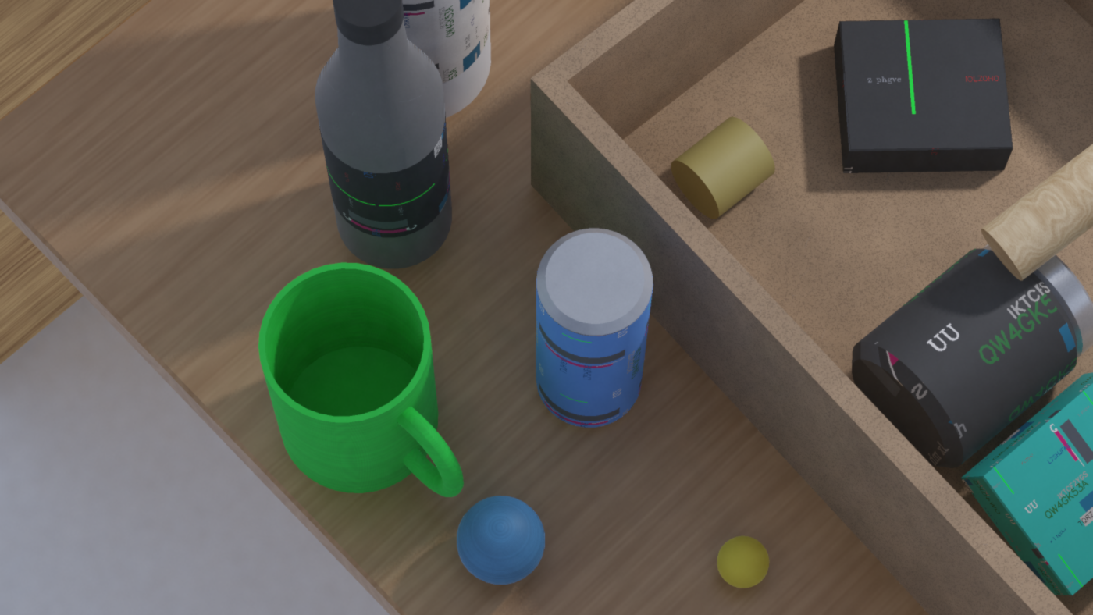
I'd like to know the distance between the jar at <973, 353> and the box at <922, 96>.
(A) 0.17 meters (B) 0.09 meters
A
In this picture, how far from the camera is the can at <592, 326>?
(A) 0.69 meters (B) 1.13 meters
B
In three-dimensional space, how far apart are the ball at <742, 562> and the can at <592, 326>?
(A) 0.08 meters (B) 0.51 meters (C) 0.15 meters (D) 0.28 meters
C
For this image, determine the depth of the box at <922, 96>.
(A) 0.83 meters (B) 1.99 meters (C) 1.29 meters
C
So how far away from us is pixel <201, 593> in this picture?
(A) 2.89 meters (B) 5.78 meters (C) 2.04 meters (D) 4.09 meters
C
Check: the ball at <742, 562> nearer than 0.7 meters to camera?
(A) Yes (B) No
B
